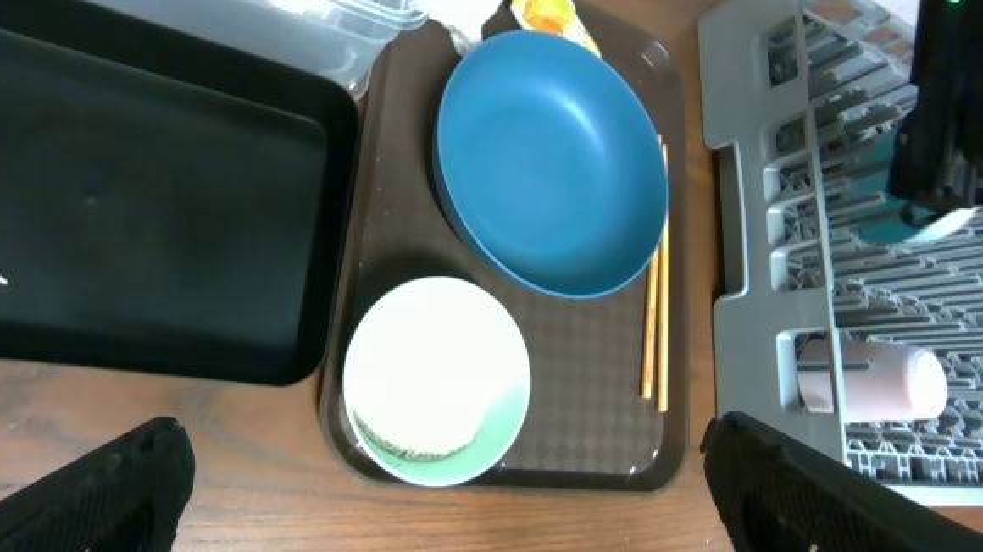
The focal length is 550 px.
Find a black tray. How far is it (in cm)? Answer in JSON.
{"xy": [126, 156], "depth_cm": 31.4}
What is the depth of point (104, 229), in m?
0.302
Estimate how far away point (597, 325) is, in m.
0.435
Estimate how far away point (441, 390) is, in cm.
35.6
